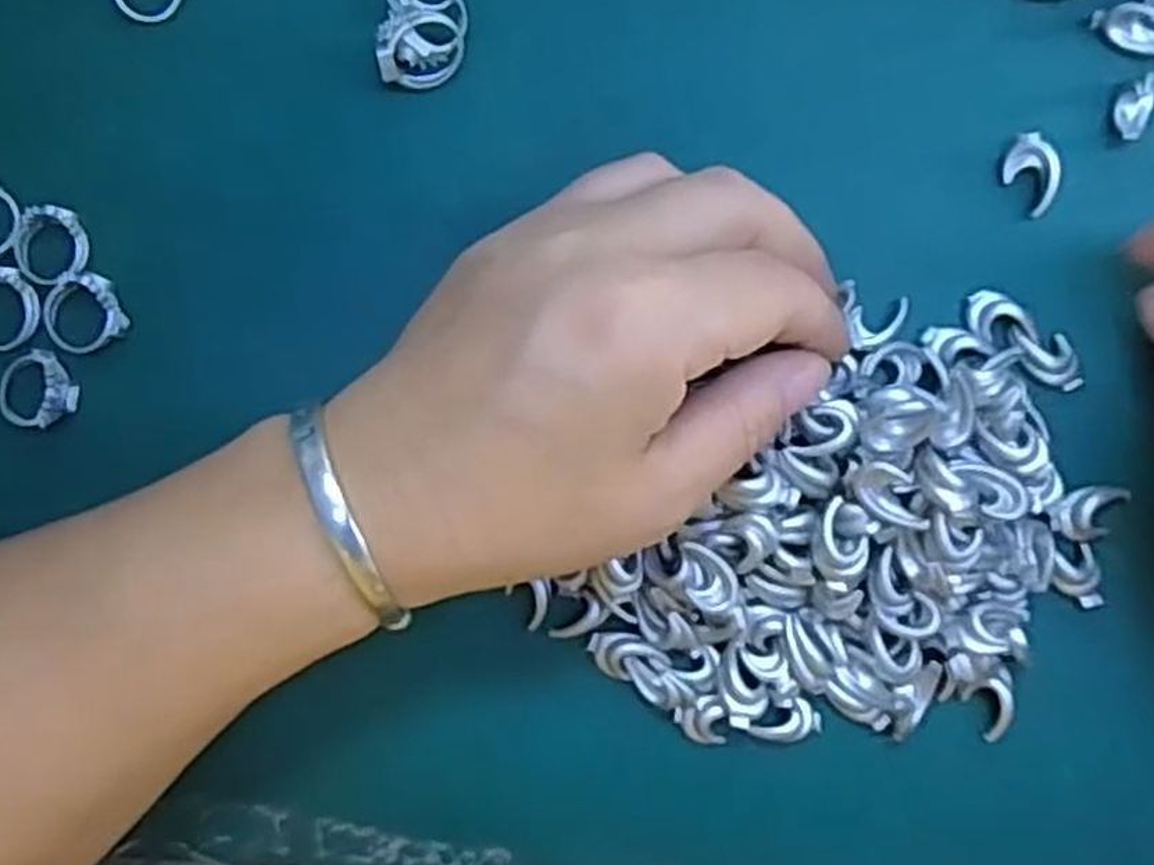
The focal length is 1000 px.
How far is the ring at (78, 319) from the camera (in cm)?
28.1
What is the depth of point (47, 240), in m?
0.278
